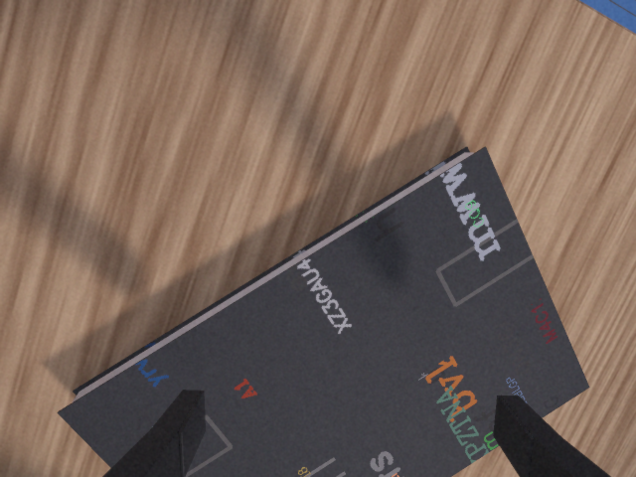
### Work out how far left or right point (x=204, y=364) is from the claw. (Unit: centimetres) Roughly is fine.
5 cm left

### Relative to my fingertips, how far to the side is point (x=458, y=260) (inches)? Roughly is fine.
2 in right

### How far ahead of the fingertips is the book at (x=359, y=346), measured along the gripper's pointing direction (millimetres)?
32 mm

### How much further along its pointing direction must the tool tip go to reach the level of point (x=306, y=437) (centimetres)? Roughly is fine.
3 cm

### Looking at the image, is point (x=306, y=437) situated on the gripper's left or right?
Left

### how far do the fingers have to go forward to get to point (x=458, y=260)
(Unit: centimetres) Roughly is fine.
4 cm

